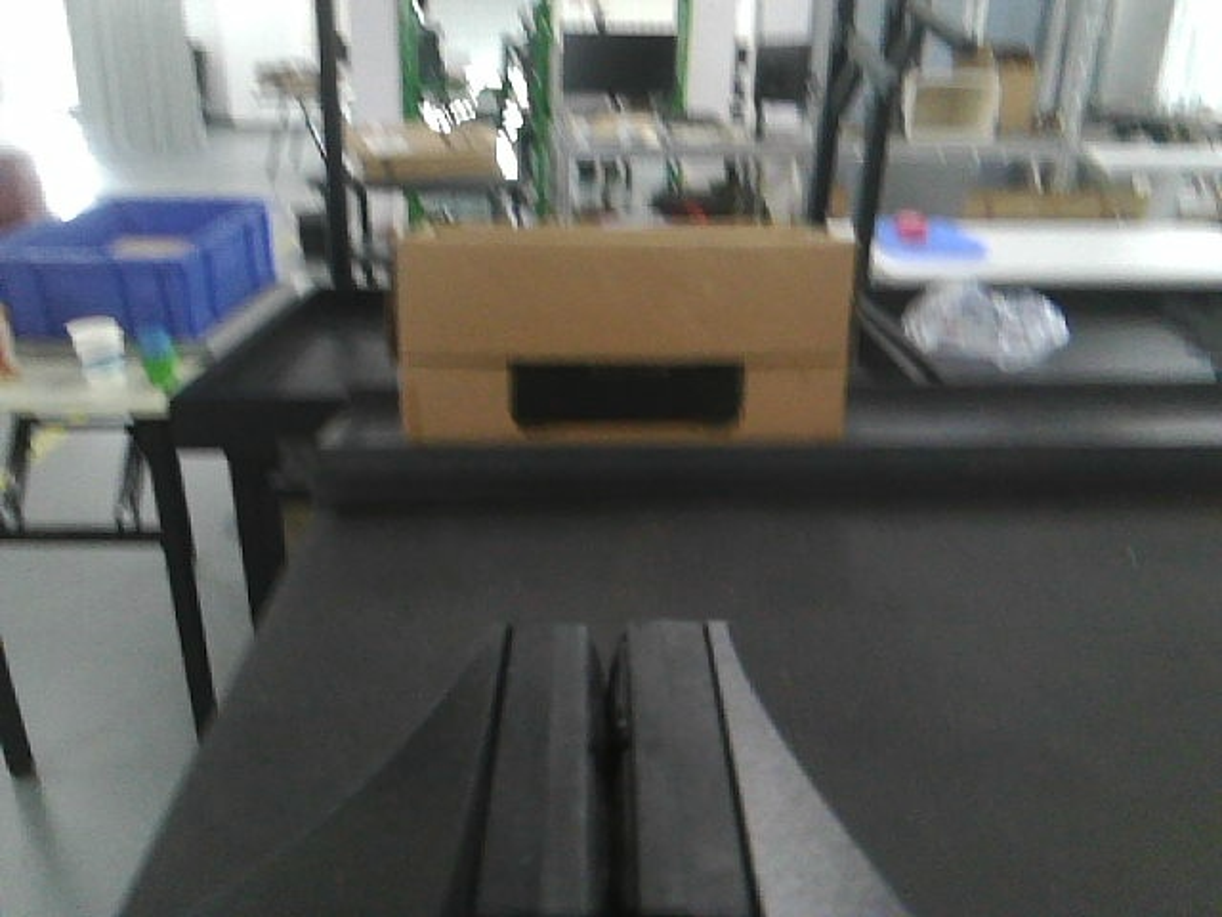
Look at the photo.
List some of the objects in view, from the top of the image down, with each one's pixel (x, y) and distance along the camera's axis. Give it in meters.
brown cardboard box: [134, 247]; 1.666 m
blue plastic crate: [56, 274]; 1.418 m
brown cardboard box: [480, 306]; 0.925 m
clear plastic bag: [1014, 331]; 1.684 m
white paper cup: [98, 342]; 1.360 m
green bottle: [161, 360]; 1.347 m

